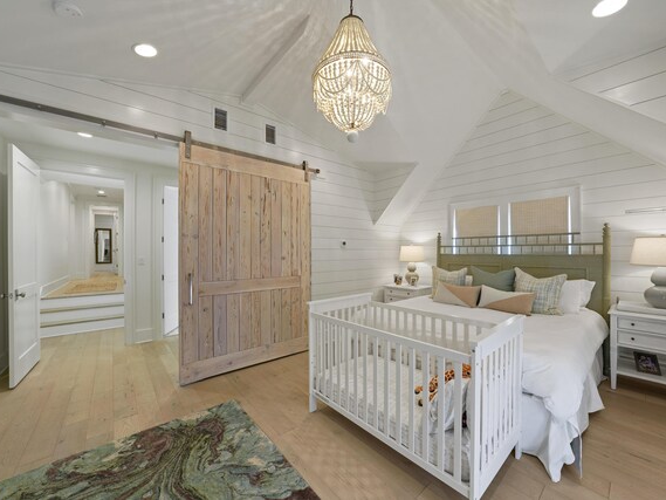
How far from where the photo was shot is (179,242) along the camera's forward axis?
2.69 meters

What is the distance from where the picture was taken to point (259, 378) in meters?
2.87

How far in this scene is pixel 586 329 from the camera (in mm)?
2236

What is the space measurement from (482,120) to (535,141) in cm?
69

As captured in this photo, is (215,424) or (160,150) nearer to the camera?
(215,424)

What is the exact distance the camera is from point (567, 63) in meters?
1.96

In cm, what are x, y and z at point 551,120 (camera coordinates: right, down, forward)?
(236, -140, 306)

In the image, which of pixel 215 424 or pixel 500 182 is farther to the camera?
pixel 500 182

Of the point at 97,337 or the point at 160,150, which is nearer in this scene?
the point at 160,150

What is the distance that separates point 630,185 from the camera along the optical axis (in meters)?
2.67

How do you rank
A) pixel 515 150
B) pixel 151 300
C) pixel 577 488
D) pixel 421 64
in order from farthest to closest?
1. pixel 151 300
2. pixel 515 150
3. pixel 421 64
4. pixel 577 488

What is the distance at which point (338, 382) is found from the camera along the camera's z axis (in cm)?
204

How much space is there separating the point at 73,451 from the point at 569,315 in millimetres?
3880

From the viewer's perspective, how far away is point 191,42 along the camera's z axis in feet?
7.00

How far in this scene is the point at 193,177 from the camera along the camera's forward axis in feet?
9.06

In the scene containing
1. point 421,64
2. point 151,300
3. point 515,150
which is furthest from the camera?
point 151,300

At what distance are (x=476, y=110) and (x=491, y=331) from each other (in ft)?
10.1

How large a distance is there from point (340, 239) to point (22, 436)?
3310mm

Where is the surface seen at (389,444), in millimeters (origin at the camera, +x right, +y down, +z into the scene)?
(323, 1103, 1641)

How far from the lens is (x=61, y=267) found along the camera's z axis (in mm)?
5666

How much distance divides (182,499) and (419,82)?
353cm

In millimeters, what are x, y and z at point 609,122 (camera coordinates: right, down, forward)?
(2374, -1097, 2429)

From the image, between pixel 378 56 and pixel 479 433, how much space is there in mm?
2001
